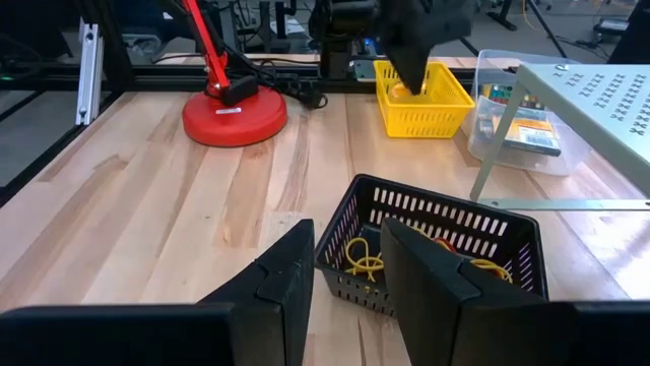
Relative to the gripper, the yellow basket near (425, 115) is on the right.
In the pointing direction, the distance still to close between the jaws and the black basket near (493, 234) is 14.9 centimetres.
In the left-right direction, the black basket near (493, 234) is displaced from the claw by 13.3 centimetres to the right.
The forward offset of the yellow basket near (425, 115) from the gripper's fingertips along the gripper's axis is 32.9 centimetres.
